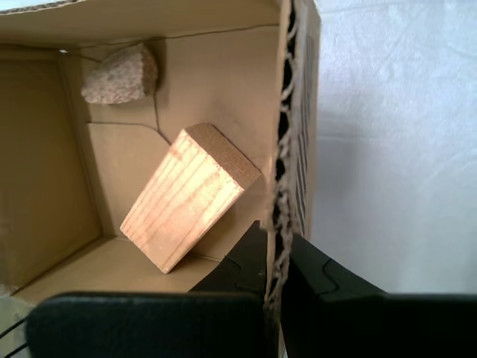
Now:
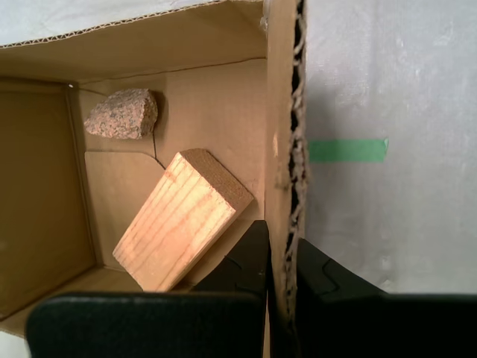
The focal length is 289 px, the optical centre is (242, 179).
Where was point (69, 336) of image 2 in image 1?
on the gripper
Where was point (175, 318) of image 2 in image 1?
on the gripper
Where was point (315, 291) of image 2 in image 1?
on the gripper
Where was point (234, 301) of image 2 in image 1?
on the gripper
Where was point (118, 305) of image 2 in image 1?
on the gripper
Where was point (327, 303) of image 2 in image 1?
on the gripper
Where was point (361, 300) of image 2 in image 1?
on the gripper
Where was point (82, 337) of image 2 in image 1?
on the gripper
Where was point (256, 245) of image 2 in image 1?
on the gripper
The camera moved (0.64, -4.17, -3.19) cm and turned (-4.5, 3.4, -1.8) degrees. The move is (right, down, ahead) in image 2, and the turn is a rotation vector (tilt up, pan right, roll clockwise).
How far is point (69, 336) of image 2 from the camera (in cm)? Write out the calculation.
In image 1: it moves with the camera, so can't triangulate
Estimated depth ≈ 3.5 cm
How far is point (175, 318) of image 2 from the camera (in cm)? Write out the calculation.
In image 1: it moves with the camera, so can't triangulate
Estimated depth ≈ 3.4 cm
